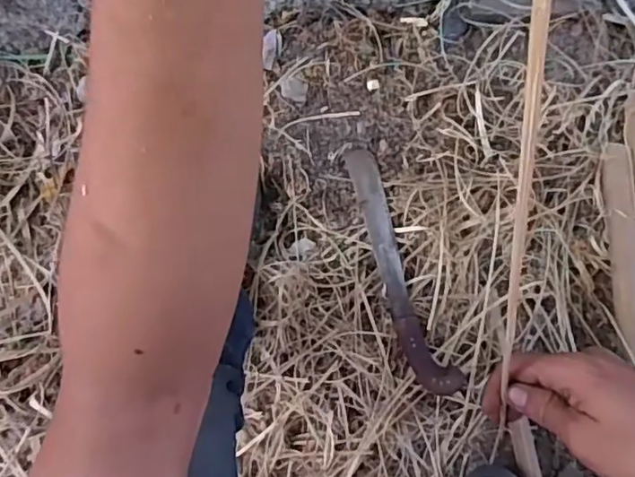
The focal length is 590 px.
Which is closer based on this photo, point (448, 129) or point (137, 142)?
point (137, 142)

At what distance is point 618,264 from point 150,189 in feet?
2.981

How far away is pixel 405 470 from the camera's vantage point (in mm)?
877

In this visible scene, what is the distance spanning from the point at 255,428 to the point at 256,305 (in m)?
0.179

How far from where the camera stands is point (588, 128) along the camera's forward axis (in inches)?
38.86

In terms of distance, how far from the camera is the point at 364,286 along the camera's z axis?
0.921m

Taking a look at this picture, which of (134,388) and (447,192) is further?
(447,192)

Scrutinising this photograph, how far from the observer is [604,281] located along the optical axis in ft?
3.141

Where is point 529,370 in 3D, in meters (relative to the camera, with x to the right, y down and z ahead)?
(0.145, 0.090, 0.404)

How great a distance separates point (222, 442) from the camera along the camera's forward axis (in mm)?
376

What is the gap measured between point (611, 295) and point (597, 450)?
66.2cm

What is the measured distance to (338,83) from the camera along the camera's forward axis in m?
0.980

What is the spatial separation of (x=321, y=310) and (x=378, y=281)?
0.344 feet

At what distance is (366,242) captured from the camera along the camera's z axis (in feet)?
3.073

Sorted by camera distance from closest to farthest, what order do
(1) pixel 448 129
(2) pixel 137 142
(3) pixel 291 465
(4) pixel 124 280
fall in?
(2) pixel 137 142
(4) pixel 124 280
(3) pixel 291 465
(1) pixel 448 129

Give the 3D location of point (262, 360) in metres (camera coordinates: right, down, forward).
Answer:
(-0.082, 0.181, 0.874)

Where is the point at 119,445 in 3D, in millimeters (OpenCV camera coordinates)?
(-87, 91, 260)

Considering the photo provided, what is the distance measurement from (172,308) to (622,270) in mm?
869

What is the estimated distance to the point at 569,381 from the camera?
0.383 m

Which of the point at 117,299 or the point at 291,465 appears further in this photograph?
the point at 291,465

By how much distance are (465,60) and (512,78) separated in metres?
0.091

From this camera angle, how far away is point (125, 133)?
0.192 metres

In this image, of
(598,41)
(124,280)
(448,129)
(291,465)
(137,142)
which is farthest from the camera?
(598,41)
